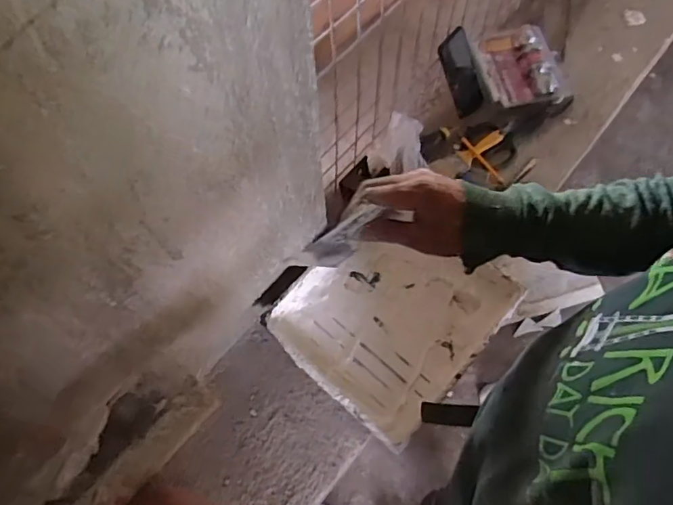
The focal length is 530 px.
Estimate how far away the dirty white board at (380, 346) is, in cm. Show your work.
Opposite edges: (492, 265), (363, 425)
Physical size ~ 33.7 cm
Apparent size = sqrt((492 - 363)**2 + (425 - 265)**2) = 206 px
Depth = focal length * physical size / apparent size = 530 * 33.7 / 206 = 86.7 cm
